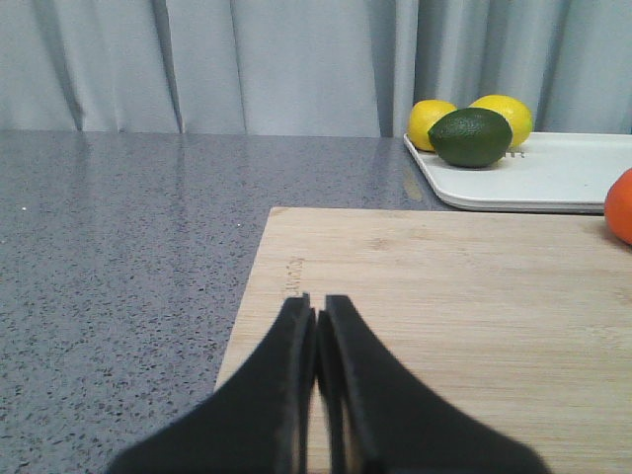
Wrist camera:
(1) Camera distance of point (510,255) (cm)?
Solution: About 31.7 centimetres
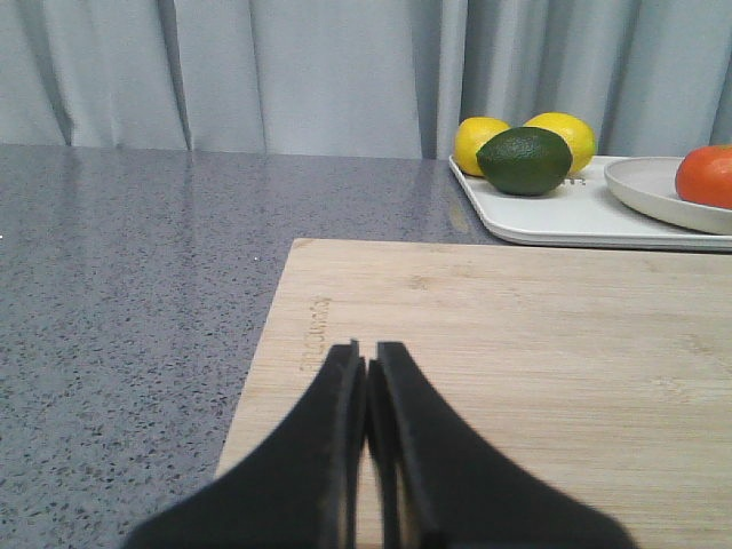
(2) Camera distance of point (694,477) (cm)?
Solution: About 19.5 centimetres
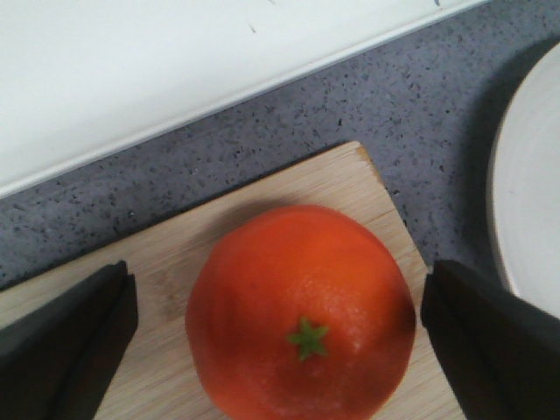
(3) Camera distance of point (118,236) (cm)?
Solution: About 17.5 centimetres
